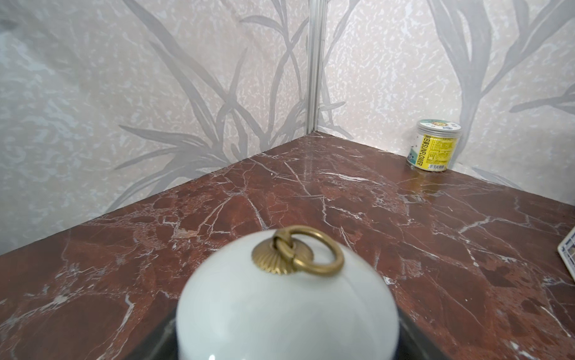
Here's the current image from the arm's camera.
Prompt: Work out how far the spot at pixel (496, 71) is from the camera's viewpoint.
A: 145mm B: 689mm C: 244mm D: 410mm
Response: D

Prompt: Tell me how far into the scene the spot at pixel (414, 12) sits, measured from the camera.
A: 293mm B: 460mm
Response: B

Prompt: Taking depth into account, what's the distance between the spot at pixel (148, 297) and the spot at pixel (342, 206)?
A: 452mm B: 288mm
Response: B

